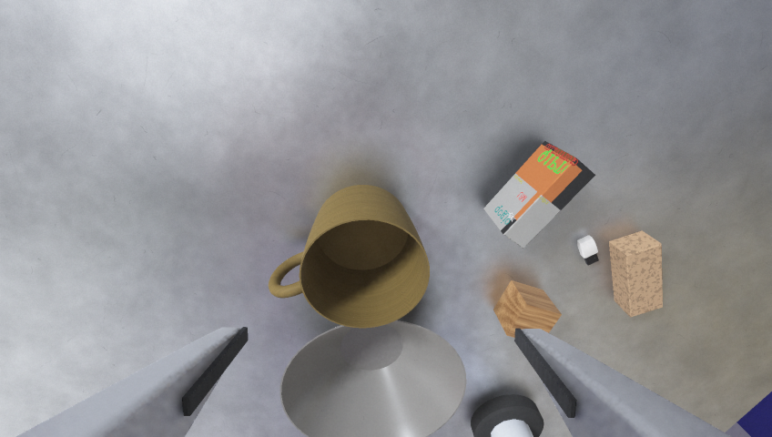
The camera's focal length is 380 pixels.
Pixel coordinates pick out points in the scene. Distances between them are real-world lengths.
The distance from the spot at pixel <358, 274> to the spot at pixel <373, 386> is 150 mm.
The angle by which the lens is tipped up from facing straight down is 26 degrees.
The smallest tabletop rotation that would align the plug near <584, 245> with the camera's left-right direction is 62 degrees.
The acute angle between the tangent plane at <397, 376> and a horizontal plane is 46 degrees.
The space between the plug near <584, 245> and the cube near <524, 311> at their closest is 51 mm.
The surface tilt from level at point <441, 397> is 50 degrees.
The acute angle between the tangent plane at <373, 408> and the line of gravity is 43 degrees.
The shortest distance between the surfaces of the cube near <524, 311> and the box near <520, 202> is 73 mm.
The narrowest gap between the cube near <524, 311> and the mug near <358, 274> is 122 mm.
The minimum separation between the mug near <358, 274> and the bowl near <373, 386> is 8 mm.
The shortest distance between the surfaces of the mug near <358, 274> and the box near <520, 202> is 68 mm.
